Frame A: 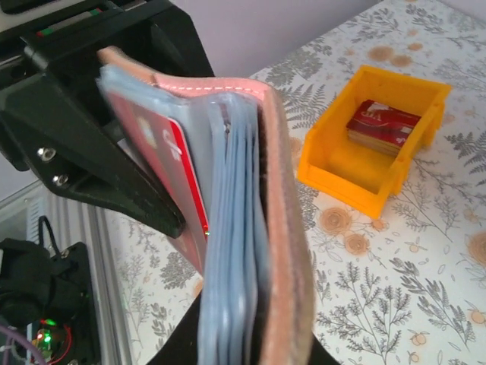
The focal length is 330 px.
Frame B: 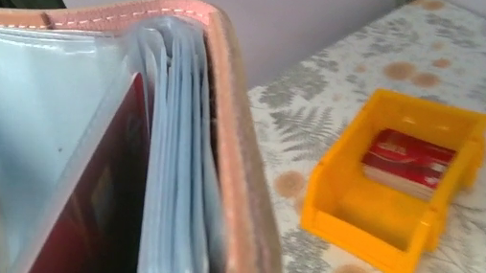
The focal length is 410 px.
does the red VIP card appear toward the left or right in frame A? left
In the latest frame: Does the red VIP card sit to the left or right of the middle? right
